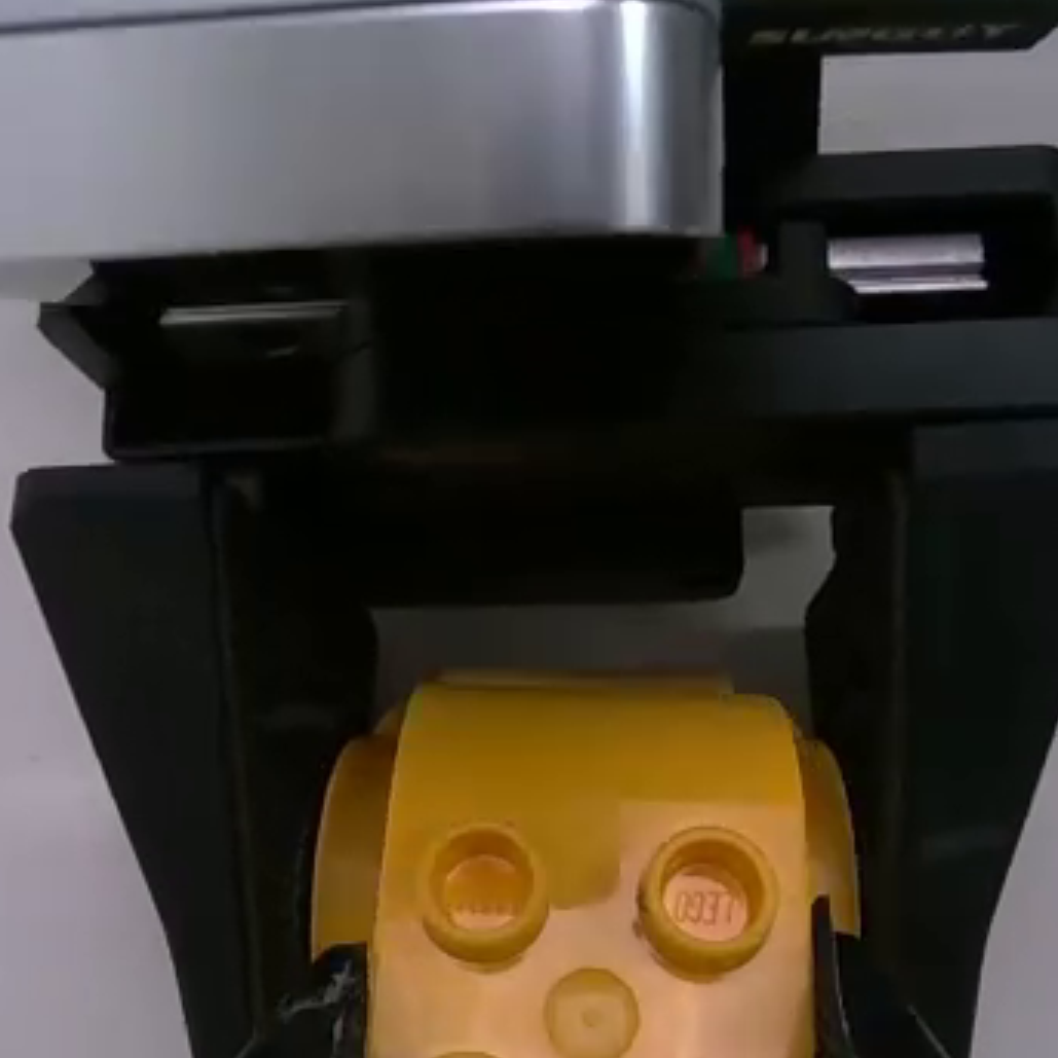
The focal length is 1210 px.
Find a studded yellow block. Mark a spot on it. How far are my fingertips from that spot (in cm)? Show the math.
Where the fingertips would meet: at (553, 1019), depth ≈ 9.5 cm
Studded yellow block: at (578, 871), depth ≈ 9.1 cm
Ahead = object depth - fingertip depth = 9.1 - 9.5 = -0.4 cm
Right of the fingertips ≈ 0.2 cm
Down from the fingertips ≈ -1.3 cm
Straight-line distance = √(ahead² + right² + down²) = √((-0.4)² + 0.2² + (-1.3)²) = 1.4 cm
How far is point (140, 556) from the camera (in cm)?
10.5
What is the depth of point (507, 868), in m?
0.091
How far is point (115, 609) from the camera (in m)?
0.105
